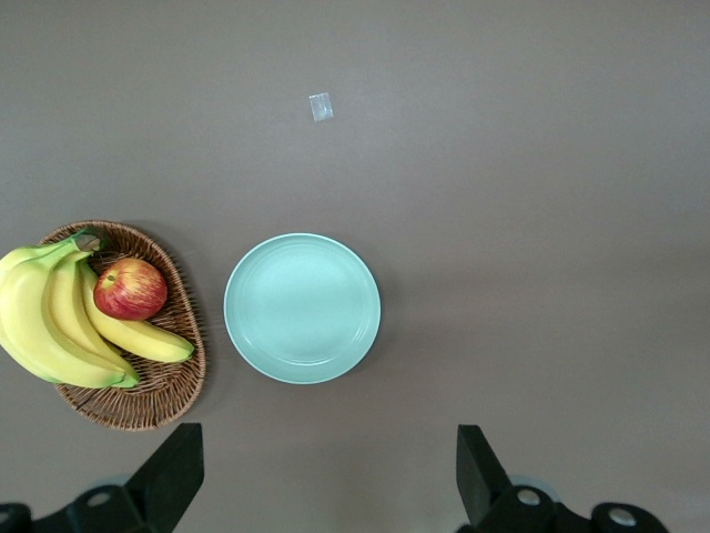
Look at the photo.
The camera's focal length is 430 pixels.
- Is the 10cm finger gap too small to fit the mint-green plate at column 302, row 297?
- Yes
- In image coordinates, is the mint-green plate at column 302, row 297 located right or left of the wicker basket at column 169, row 388?
- Right
- Considering only the image's vertical axis, to reach the wicker basket at column 169, row 388, which way does the mint-green plate at column 302, row 297 need to move?
- Down
